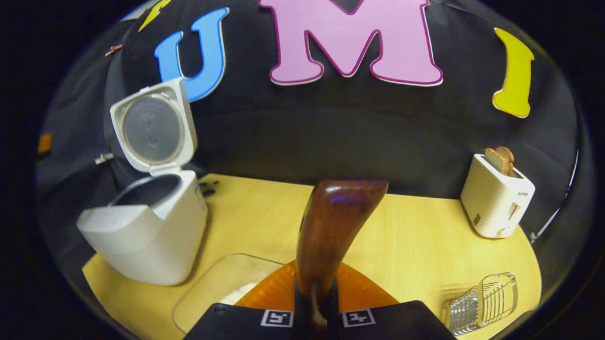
### Find the distance between the spot at (194, 98) and the camera.
[A] 27.7 centimeters [B] 43.6 centimeters
B

### Does the gap between the lens and the spot at (254, 272) exceed 20 centimeters?
[A] Yes [B] No
A

### Ranking the spot at (345, 185) and the spot at (348, 138) by distance from the camera, which comes out farther?
[A] the spot at (345, 185) [B] the spot at (348, 138)
B

### Taking 20 centimeters as the threshold, is the spot at (393, 120) beyond it from the camera?
[A] Yes [B] No
A

### How far off is the spot at (458, 124) from whoever took this picture?
[A] 33.2 centimeters [B] 8.0 centimeters [C] 16.3 centimeters
A

### What's the depth of the spot at (366, 295) in this frame?
[A] 16.1 centimeters [B] 7.7 centimeters [C] 3.7 centimeters
B

